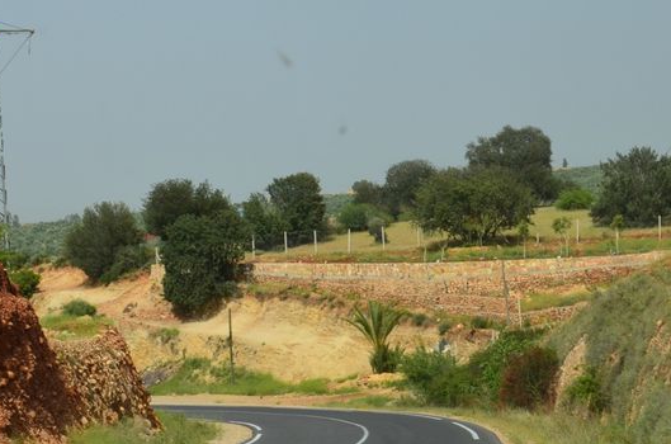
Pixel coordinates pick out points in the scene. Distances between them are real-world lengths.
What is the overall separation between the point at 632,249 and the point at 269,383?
79.3 feet

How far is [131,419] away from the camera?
30.3 m

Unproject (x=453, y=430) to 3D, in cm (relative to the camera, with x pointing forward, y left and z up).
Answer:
(3342, -346, -614)

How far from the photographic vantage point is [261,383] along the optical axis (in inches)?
2650

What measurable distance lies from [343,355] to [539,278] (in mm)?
13140

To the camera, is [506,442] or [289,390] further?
[289,390]

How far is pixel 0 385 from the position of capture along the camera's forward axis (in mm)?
23128

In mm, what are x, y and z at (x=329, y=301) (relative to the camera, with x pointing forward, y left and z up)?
(75402, 434, -5285)

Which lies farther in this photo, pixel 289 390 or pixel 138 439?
pixel 289 390

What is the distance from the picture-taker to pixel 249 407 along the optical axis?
178ft

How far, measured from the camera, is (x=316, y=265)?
79.1 metres

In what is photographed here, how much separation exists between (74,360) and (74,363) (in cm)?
11

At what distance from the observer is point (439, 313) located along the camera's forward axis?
70.3 m

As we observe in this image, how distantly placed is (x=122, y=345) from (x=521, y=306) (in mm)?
39120

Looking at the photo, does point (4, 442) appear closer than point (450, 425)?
Yes

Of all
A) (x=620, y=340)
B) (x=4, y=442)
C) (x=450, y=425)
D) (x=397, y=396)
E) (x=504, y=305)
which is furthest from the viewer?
(x=504, y=305)

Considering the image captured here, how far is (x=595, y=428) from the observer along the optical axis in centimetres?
2332

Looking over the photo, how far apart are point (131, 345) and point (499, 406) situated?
42.4 metres

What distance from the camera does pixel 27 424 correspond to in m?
23.8

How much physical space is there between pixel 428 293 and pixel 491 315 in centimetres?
500

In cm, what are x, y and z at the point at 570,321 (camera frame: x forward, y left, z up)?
(4004, -820, -349)

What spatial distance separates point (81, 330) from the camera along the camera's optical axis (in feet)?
106

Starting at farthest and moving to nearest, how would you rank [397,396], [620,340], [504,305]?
[504,305]
[397,396]
[620,340]
